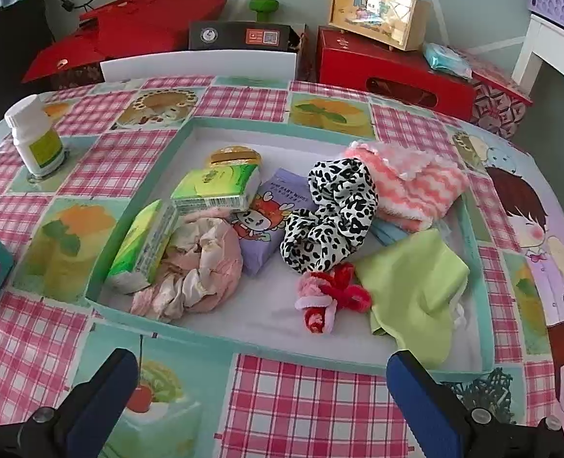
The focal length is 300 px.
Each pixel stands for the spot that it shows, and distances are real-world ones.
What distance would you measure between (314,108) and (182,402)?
1.243ft

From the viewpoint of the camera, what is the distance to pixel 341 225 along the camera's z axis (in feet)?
0.684

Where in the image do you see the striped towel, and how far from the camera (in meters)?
(411,188), 0.231 meters

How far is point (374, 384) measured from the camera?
0.576 ft

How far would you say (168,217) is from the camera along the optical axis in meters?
0.205

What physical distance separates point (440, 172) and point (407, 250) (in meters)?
0.091

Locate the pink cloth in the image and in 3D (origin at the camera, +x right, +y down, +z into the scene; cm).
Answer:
(196, 271), at (-5.6, 2.8, 19.1)

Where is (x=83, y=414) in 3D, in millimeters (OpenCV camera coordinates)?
(-52, 47, 54)

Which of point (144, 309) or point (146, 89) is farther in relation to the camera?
point (146, 89)

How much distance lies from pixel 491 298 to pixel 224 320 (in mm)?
235

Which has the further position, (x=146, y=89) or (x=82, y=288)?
(x=146, y=89)

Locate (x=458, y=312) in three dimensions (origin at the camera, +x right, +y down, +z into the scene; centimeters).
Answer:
(14.6, 6.3, 20.7)

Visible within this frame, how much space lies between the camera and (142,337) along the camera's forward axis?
0.185m

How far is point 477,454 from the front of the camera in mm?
44

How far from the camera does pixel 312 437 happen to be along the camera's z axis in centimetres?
15.1

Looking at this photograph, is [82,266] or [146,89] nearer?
[82,266]

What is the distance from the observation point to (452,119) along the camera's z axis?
0.439 meters

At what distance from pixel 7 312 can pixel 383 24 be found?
77.0cm

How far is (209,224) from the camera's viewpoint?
21.6 cm
